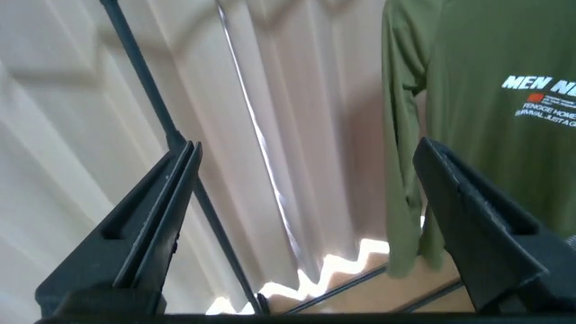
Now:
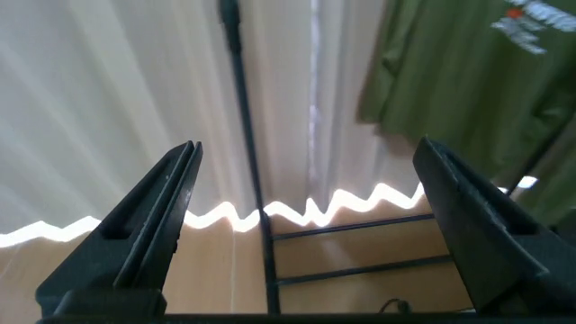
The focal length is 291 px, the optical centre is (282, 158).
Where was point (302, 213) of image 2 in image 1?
[297, 288]
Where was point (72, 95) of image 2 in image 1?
[52, 238]
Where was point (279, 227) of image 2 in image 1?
[278, 307]
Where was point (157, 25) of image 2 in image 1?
[122, 163]
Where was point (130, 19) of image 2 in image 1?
[98, 164]
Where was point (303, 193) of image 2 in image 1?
[292, 267]
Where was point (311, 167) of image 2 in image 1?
[292, 243]
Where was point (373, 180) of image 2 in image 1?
[357, 237]
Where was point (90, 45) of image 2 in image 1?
[64, 191]
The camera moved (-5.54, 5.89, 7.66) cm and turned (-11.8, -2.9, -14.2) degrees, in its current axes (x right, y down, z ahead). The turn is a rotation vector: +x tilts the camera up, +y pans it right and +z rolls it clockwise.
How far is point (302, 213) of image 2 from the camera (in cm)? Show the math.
In image 1: (297, 288)
Lens distortion: small
Without the rotation = (297, 288) rotated by (11.8, 2.9, 14.2) degrees = (287, 223)
Shift in x = 287 − 302 = -15 px
Pixels from centre = 287 − 282 = 5 px
Depth = (focal length × move right − pixels from centre × move ahead) / shift = (291 × (-5.54) − 5 × 7.66) / (-15) = (-1612.14 − 38.3) / (-15) = -1650.44 / (-15) = 110.0 cm
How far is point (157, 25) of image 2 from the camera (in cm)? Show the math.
In image 1: (122, 163)
Lens distortion: small
Without the rotation = (122, 163) rotated by (11.8, 2.9, 14.2) degrees = (147, 65)
Shift in y = 65 − 25 = 40 px
Pixels from centre = 65 − 158 = -93 px
Depth = (focal length × move down − pixels from centre × move ahead) / shift = (291 × 5.89 − (-93) × 7.66) / 40 = (1713.99 − (-712.38)) / 40 = 2426.37 / 40 = 60.7 cm
